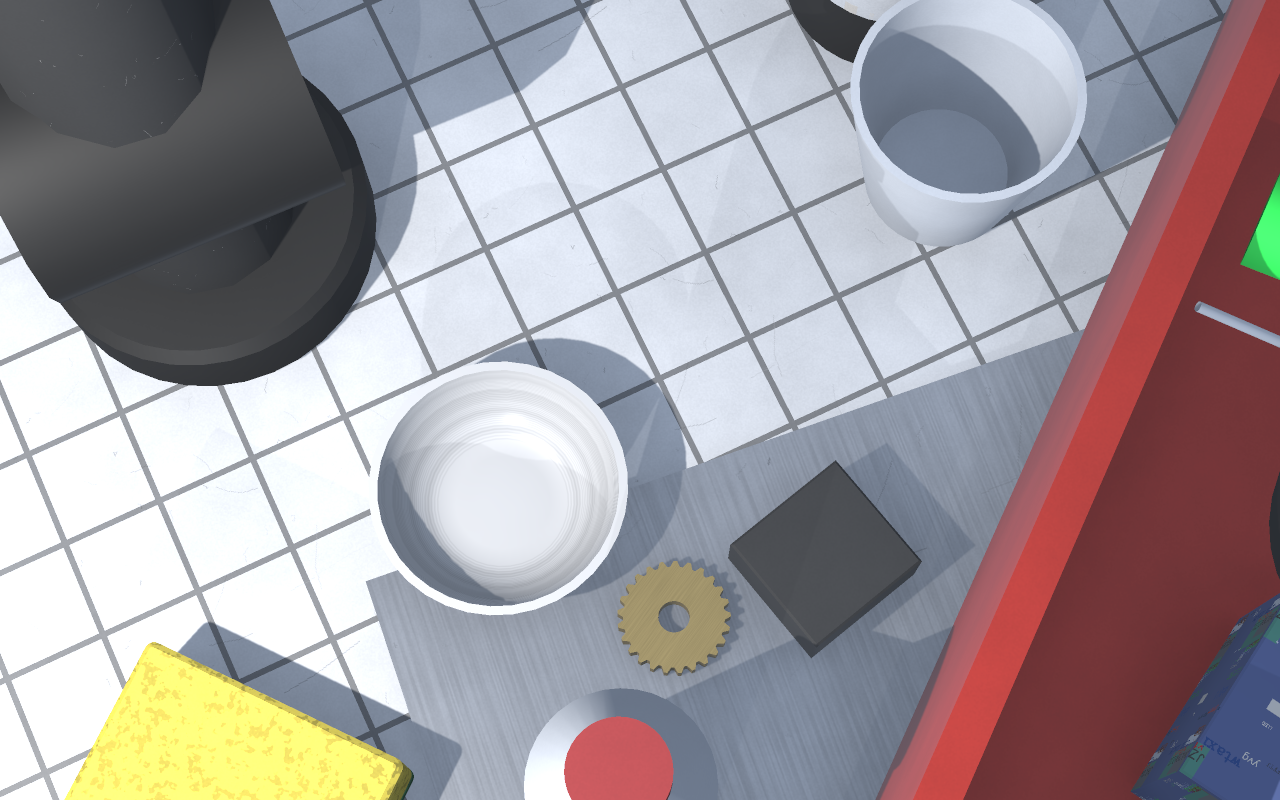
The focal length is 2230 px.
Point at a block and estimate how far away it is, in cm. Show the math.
Position in the image: (823, 558)
Edge pixels: (767, 604), (879, 512)
Size in the image = √((879 - 767)² + (604 - 512)²) = 145 px
Actual size ≈ 4.8 cm
Distance from the camera = focal length · actual size / size in the image = 2230 · 4.8 / 145 = 73.8 cm
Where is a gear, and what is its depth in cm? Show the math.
Position in the image: (663, 641)
Edge pixels: (620, 618), (729, 618)
Size in the image = 729 - 620 = 109 px
Actual size ≈ 3.7 cm
Distance from the camera = focal length · actual size / size in the image = 2230 · 3.7 / 109 = 75.7 cm
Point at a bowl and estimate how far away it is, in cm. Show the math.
Position in the image: (498, 488)
Edge pixels: (369, 488), (627, 488)
Size in the image = 627 - 369 = 258 px
Actual size ≈ 8.6 cm
Distance from the camera = focal length · actual size / size in the image = 2230 · 8.6 / 258 = 74.3 cm
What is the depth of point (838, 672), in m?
0.759
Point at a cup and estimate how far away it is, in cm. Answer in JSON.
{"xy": [962, 113], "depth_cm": 80.8}
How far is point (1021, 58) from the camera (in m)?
0.761
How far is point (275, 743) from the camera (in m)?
0.719
